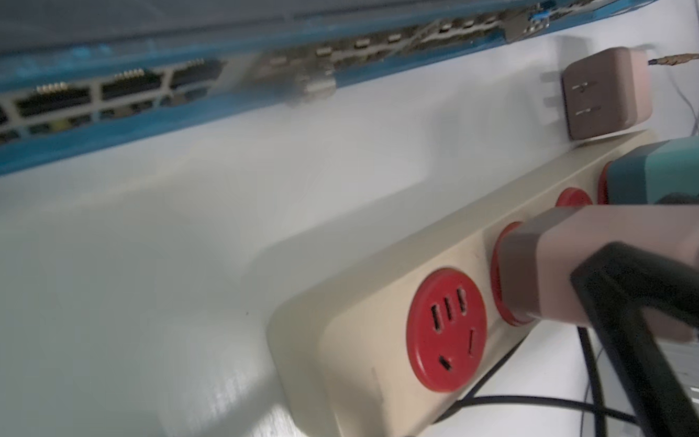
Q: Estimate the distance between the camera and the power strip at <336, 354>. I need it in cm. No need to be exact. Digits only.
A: 9
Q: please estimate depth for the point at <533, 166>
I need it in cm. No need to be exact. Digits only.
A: 22
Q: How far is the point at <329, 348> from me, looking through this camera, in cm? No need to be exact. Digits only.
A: 9
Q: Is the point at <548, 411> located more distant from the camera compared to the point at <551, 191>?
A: Yep
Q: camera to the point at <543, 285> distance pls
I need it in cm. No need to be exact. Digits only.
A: 12
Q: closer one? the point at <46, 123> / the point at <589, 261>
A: point at <46, 123>
